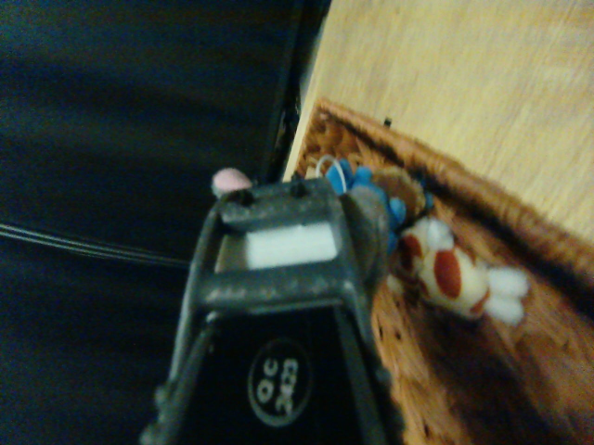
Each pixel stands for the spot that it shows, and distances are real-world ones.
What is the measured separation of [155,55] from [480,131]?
1.599 ft

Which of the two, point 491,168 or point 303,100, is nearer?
point 491,168

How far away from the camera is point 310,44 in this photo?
0.504 m

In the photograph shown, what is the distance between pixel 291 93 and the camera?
0.534 metres

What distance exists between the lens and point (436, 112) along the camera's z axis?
0.203 meters

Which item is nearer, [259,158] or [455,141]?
[455,141]

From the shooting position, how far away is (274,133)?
1.828ft

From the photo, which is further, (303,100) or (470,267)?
(303,100)

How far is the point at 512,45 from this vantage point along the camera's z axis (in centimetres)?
15.0

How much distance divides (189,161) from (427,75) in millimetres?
436

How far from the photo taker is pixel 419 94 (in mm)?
224

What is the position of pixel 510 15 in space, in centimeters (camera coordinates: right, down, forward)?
(14.0, -11.1, 15.2)

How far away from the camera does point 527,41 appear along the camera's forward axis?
142 mm

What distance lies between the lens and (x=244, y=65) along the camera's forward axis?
0.500 meters

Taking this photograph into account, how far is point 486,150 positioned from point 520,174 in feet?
0.084

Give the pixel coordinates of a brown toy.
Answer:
(406, 187)

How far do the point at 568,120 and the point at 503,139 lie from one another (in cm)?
3.1

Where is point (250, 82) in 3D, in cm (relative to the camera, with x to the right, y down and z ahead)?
(-3.2, -23.0, 51.4)
